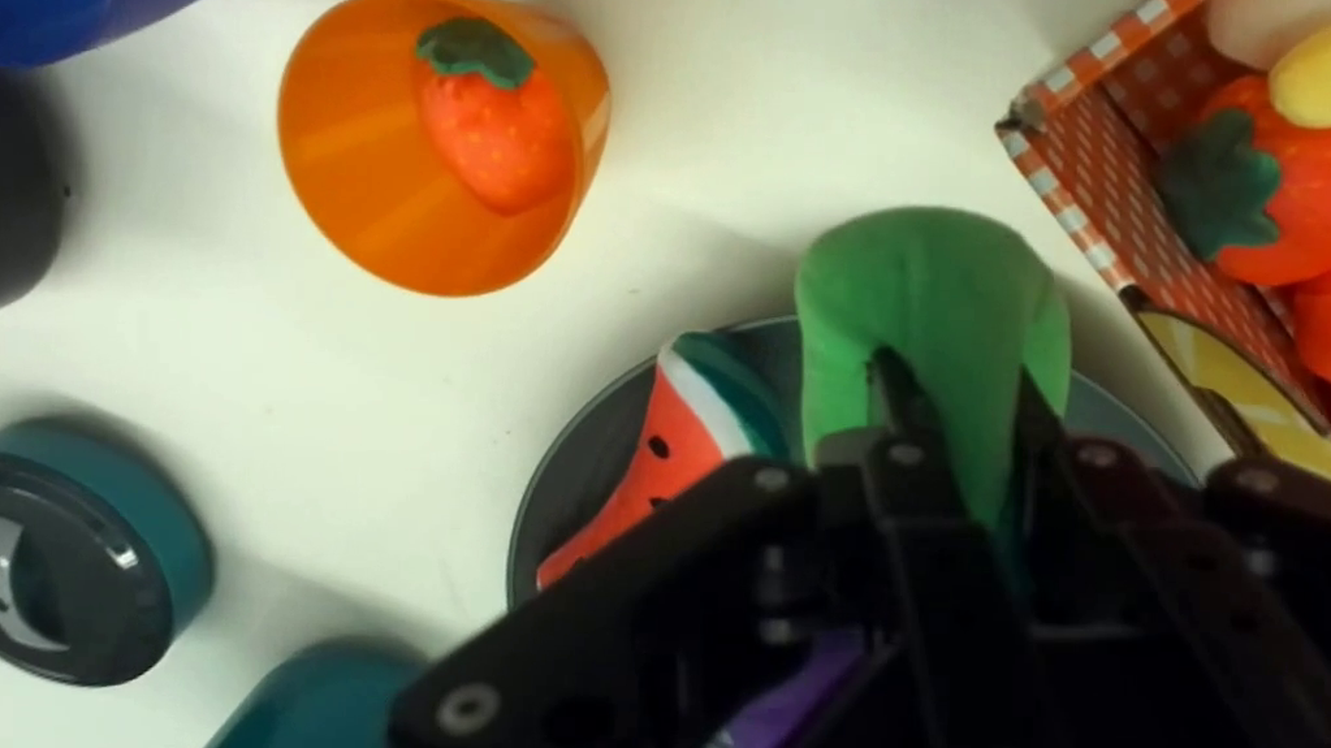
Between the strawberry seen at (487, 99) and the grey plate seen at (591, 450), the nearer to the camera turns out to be the strawberry.
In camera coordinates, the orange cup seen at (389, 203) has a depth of 0.26 m.
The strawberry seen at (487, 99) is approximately 0.05 m in width.
